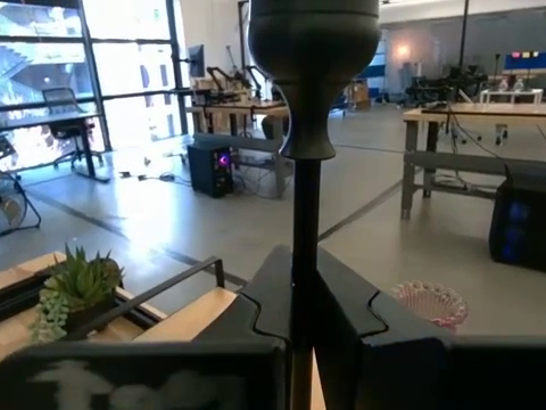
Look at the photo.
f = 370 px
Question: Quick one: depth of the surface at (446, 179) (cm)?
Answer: around 294.7 centimetres

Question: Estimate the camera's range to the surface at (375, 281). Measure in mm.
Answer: around 2167 millimetres

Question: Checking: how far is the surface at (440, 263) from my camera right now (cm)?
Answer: around 231.2 centimetres

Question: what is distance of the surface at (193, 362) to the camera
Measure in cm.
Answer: around 3.4 centimetres

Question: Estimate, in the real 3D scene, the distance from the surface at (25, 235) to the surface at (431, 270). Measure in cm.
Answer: around 308.3 centimetres

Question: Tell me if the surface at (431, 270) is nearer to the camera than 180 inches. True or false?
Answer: true

